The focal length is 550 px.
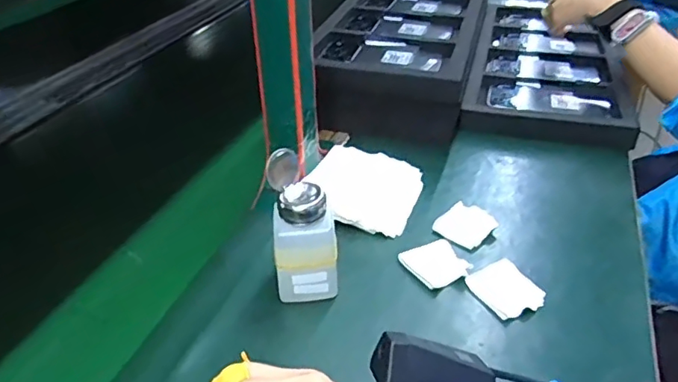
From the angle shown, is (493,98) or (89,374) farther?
(493,98)

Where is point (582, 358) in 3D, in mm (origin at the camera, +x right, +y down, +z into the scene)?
(193, 132, 440)

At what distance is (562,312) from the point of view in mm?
477

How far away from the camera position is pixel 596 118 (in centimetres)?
70.8

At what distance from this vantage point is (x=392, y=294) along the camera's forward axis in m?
0.50

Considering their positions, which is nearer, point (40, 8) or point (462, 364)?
point (462, 364)

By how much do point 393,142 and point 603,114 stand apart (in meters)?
0.28

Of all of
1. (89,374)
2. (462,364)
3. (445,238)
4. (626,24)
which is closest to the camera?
(462,364)

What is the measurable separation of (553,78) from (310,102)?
17.01 inches

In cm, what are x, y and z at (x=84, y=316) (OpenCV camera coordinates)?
(-21.3, 10.5, 46.9)

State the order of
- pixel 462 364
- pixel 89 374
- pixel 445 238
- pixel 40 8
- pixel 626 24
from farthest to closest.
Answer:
pixel 40 8 > pixel 626 24 > pixel 445 238 > pixel 89 374 > pixel 462 364

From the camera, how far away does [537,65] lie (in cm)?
85.9

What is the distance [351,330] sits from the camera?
48.1 cm

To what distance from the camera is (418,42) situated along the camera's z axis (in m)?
0.75

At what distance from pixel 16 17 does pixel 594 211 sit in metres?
1.20

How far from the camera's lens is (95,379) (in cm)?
42.4

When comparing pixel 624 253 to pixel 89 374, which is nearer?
pixel 89 374

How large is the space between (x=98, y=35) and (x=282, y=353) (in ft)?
3.74

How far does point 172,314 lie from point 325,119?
36.7 centimetres

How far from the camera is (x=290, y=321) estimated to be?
0.48 metres

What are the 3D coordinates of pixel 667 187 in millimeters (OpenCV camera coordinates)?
(493, -6, 821)

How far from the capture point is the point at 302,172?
1.959 ft

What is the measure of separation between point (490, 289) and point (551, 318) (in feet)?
0.18
